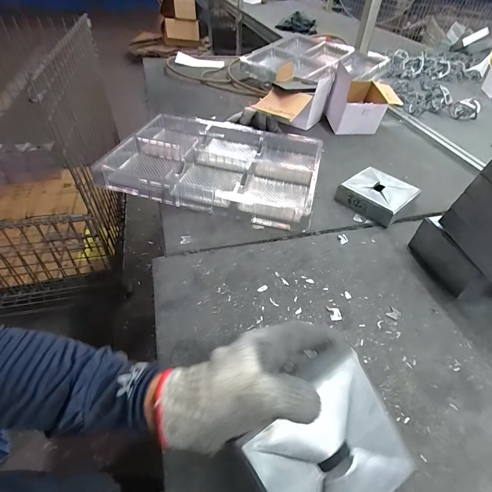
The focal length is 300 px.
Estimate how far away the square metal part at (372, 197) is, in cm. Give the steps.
Edges: (346, 180), (405, 211)
True size ≈ 14.6 cm
Size in the image = √((405 − 346)² + (211 − 180)²) = 67 px
Distance = focal length × true size / size in the image = 300 × 14.6 / 67 = 65.4 cm
